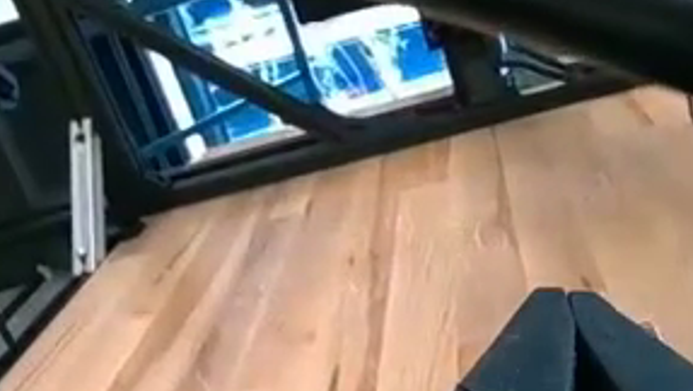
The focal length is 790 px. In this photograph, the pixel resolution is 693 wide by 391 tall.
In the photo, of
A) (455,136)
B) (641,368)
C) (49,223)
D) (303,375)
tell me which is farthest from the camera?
(49,223)

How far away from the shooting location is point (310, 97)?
78.1 cm

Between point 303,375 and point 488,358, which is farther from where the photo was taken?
point 303,375

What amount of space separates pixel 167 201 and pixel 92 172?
0.079m

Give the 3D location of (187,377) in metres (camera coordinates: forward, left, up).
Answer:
(0.498, 0.093, -0.110)

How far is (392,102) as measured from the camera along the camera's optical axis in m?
0.831

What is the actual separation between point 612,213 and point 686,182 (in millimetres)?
61

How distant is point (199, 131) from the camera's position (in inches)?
34.04

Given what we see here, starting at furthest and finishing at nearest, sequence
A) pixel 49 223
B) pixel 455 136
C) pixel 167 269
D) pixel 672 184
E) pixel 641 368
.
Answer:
1. pixel 49 223
2. pixel 455 136
3. pixel 167 269
4. pixel 672 184
5. pixel 641 368

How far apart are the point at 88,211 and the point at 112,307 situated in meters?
0.148

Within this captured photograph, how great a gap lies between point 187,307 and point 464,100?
1.086 ft

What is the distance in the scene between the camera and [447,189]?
0.634m

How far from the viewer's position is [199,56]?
0.759 metres

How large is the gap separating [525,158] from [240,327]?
266 millimetres

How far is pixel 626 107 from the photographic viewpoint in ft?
2.195

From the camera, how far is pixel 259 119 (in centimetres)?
87.7

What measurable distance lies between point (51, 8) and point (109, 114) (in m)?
0.105

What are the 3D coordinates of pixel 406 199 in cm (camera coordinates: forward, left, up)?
(64.5, -5.2, -0.3)

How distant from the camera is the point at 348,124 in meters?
0.783

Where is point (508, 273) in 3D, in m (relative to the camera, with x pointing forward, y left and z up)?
(0.478, -0.101, -0.049)

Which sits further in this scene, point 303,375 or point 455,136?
point 455,136

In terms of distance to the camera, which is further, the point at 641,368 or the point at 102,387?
the point at 102,387

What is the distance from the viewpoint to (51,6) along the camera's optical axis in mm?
758
